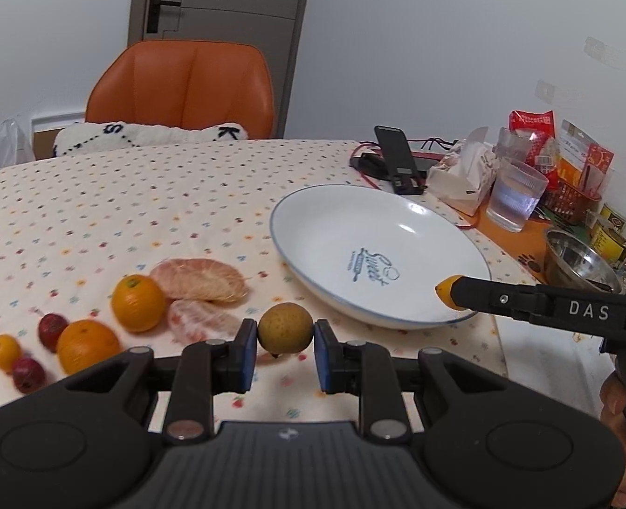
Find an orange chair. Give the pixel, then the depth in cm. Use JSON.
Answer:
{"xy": [182, 83], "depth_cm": 74.8}

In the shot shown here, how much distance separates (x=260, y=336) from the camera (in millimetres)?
151

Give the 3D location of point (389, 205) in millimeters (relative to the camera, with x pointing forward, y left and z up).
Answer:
(379, -86, 54)

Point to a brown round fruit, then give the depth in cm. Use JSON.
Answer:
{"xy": [285, 328], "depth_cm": 14.8}

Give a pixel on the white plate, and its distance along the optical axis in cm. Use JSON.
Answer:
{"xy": [412, 219], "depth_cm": 37.3}

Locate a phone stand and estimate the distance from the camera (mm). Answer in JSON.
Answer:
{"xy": [401, 163], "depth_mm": 511}

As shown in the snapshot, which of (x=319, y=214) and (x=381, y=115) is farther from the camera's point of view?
(x=381, y=115)

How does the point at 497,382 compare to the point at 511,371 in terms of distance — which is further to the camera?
the point at 511,371

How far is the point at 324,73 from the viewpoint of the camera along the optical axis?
1495 millimetres

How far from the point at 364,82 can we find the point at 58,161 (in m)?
1.21

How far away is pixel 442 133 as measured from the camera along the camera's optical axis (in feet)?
3.41

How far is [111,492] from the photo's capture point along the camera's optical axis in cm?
3.8

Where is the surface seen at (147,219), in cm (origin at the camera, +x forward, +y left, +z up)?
(32.1, 16.6, 3.5)

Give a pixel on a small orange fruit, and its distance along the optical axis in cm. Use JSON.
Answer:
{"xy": [5, 352], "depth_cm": 14.5}

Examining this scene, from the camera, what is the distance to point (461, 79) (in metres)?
0.92

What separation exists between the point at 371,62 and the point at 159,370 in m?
1.42

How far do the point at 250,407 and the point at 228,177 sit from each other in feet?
1.04

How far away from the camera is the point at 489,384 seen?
7.7cm

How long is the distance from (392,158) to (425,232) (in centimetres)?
18.7

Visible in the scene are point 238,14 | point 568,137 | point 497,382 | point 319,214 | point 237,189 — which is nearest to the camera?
point 497,382

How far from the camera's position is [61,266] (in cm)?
24.1

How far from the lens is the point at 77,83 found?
46.96 inches
